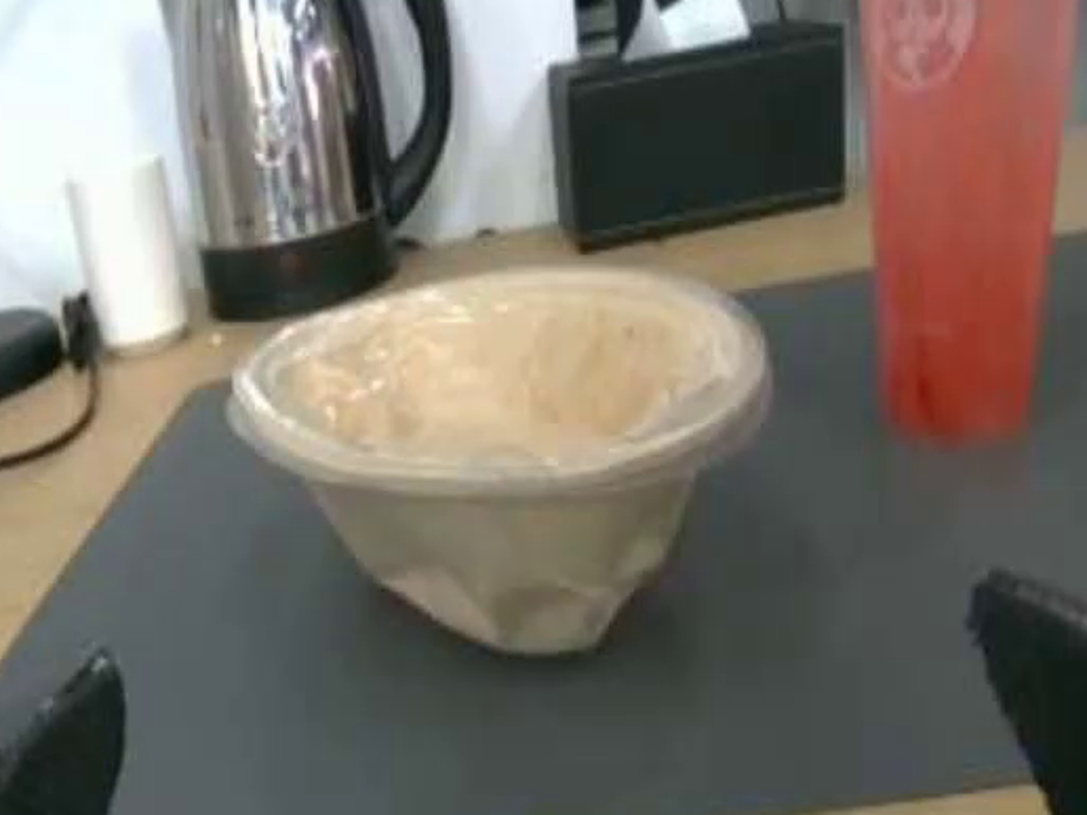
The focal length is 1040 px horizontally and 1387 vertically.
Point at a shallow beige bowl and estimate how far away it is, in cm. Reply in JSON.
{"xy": [447, 401], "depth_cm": 42.3}
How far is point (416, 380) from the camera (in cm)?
42.5
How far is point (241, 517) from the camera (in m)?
0.462
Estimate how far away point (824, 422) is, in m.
0.457
